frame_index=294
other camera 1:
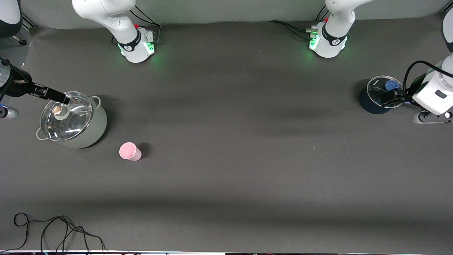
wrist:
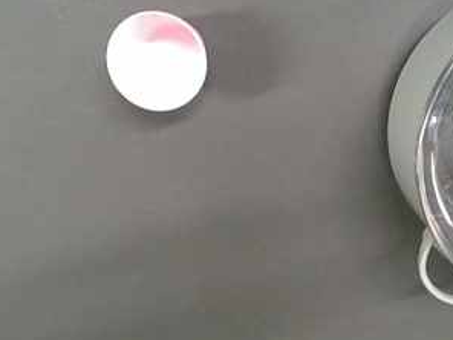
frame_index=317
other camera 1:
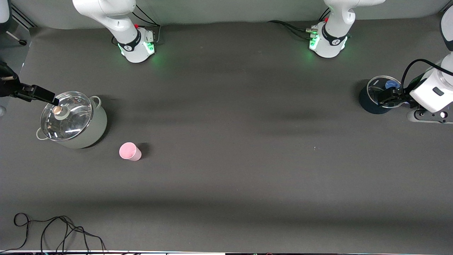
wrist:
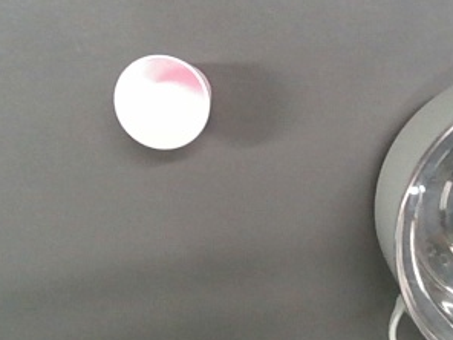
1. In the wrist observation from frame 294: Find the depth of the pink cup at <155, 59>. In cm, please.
52.8
